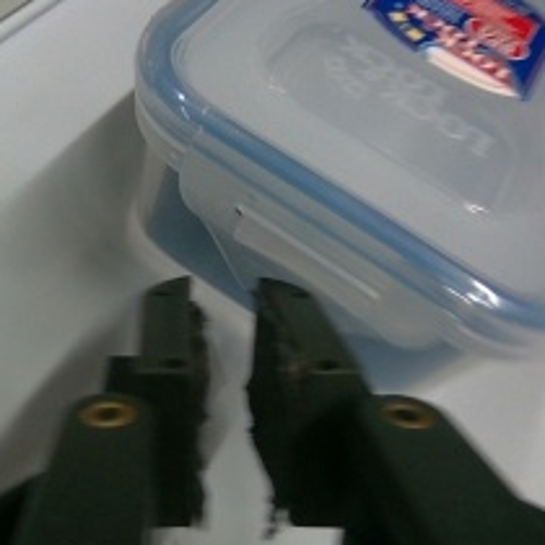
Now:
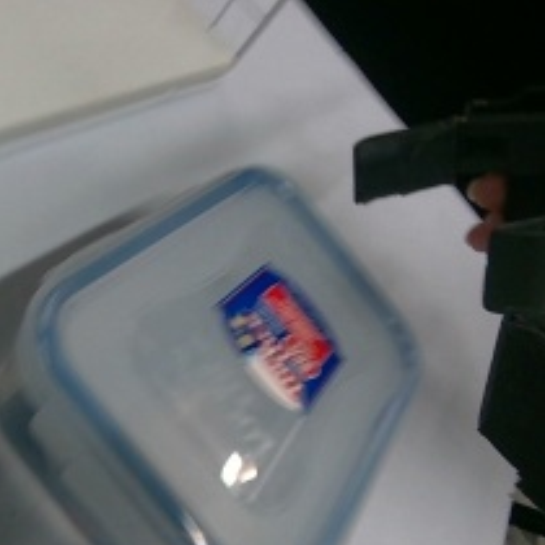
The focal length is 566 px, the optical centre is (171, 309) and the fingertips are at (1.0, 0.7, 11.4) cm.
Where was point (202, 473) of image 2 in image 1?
[404, 185]
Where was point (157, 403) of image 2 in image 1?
[322, 121]
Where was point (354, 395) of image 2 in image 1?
out of view
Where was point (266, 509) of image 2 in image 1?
[508, 215]
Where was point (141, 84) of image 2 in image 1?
out of view
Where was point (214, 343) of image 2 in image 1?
[373, 45]
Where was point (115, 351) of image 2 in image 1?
[254, 76]
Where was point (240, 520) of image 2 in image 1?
[477, 232]
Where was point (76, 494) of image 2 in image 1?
[256, 250]
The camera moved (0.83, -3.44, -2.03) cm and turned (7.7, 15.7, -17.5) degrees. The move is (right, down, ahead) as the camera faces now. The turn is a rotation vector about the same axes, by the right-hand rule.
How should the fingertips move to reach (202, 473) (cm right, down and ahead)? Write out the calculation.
In image 1: (404, 185)
Lens distortion: small
With the camera's turn undone = (404, 185) rotated by (-7.7, -15.7, 17.5) degrees = (250, 315)
Parallax in y = 315 - 473 = -158 px
Pixels from centre = 315 - 309 = 6 px
Depth = (focal length · move down - pixels from centre · move ahead) / parallax = (566 · (-3.44) - 6 · (-2.03)) / (-158) = (-1947.04 - (-12.18)) / (-158) = -1934.86 / (-158) = 12.2 cm
Right of the camera = (x - centre x) · depth / focal length = (202 - 171) · 12.2 / 566 = 0.7 cm
Down from the camera = (y - centre y) · depth / focal length = (473 - 309) · 12.2 / 566 = 3.5 cm
From the fingertips = (right, down, depth) - fingertips = (0.7, 3.5, 12.2) - (1.0, 0.7, 11.4) = (-0.3, 2.8, 0.8) cm
If I closed now, would that point be between the fingertips? no
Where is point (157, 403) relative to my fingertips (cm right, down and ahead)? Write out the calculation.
In image 1: (322, 121)
Lens distortion: small
With the camera's turn undone = (322, 121) rotated by (-7.7, -15.7, 17.5) degrees = (198, 235)
Parallax in y = 235 - 403 = -168 px
Pixels from centre = 235 - 309 = -74 px
Depth = (focal length · move down - pixels from centre · move ahead) / parallax = (566 · (-3.44) - (-74) · (-2.03)) / (-168) = (-1947.04 - 150.22) / (-168) = -2097.26 / (-168) = 12.5 cm
Right of the camera = (x - centre x) · depth / focal length = (157 - 171) · 12.5 / 566 = -0.3 cm
Down from the camera = (y - centre y) · depth / focal length = (403 - 309) · 12.5 / 566 = 2.1 cm
From the fingertips = (right, down, depth) - fingertips = (-0.3, 2.1, 12.5) - (1.0, 0.7, 11.4) = (-1.3, 1.4, 1.1) cm
If I closed now, would that point be between the fingertips? maybe
